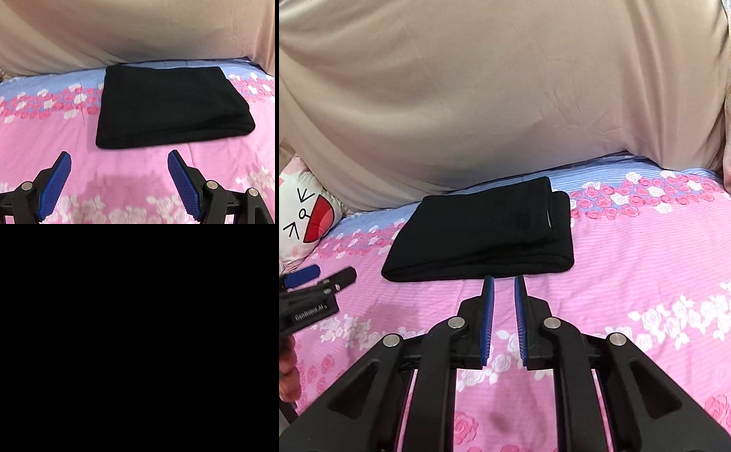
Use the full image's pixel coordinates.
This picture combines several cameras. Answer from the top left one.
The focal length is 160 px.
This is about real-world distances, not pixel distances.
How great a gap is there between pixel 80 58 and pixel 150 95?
0.26 metres

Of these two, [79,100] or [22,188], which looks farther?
[79,100]

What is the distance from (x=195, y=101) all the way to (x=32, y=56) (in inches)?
18.47

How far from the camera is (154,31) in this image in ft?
1.08

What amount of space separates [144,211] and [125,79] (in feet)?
0.83

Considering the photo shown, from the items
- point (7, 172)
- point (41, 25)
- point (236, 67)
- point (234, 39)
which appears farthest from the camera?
point (236, 67)

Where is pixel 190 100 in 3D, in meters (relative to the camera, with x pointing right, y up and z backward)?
(0.095, 0.021, -0.271)

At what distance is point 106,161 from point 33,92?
34.3 centimetres

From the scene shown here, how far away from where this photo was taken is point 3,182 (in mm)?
188

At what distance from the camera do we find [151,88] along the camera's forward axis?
302 mm

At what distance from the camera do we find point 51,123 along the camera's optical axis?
30.6 cm

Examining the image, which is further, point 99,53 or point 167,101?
point 99,53

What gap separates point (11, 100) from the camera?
1.239 ft

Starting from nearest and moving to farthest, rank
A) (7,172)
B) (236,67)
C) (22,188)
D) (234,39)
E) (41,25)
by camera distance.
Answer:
(22,188), (7,172), (41,25), (234,39), (236,67)

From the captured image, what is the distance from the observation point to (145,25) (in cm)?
31.5

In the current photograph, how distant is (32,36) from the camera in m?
0.33

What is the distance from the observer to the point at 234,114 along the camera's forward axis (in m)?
0.24

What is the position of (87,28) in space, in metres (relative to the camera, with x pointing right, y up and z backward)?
(-0.113, 0.197, -0.319)

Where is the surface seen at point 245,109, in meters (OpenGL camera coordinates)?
(0.209, 0.006, -0.249)

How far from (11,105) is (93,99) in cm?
27.4

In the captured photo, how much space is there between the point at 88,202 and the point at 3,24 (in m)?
0.50

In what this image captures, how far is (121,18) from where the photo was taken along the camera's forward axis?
29.6 cm

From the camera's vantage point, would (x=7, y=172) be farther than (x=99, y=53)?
No
